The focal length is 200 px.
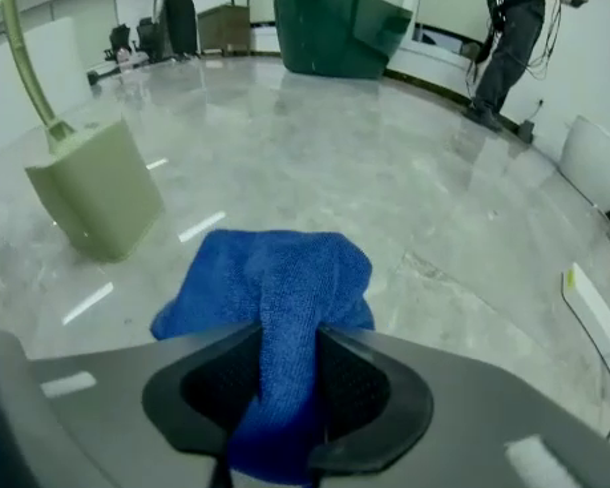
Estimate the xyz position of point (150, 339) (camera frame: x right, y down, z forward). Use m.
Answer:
(-0.115, 0.075, 0.122)

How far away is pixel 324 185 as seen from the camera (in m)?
0.257

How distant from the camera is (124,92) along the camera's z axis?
2.180ft

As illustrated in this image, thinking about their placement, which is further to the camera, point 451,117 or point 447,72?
point 447,72

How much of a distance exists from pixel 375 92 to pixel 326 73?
379 mm

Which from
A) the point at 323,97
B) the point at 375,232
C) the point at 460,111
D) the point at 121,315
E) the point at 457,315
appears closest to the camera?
the point at 121,315

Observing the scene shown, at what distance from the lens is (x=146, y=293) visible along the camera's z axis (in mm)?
143

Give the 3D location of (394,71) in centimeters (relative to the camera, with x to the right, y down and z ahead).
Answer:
(92.9, -170.6, 150.8)

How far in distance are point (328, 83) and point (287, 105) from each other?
0.550 m

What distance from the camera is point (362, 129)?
409 millimetres

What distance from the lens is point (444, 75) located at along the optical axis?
4.153 ft

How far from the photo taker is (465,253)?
0.210 m

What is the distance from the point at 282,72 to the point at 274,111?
862 millimetres

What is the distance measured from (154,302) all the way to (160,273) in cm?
2.8

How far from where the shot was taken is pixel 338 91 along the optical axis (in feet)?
2.268

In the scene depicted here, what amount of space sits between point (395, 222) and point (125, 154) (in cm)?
29.8

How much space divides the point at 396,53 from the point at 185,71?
1.947 m

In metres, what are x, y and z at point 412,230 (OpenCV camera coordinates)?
(0.127, -0.014, 0.223)

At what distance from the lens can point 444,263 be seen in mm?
197

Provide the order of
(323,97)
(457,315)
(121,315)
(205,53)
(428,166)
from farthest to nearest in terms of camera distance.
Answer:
(205,53) > (323,97) > (428,166) > (457,315) > (121,315)

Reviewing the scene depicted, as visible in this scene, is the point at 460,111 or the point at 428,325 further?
the point at 460,111

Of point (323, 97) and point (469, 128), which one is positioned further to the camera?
point (469, 128)

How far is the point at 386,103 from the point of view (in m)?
0.658
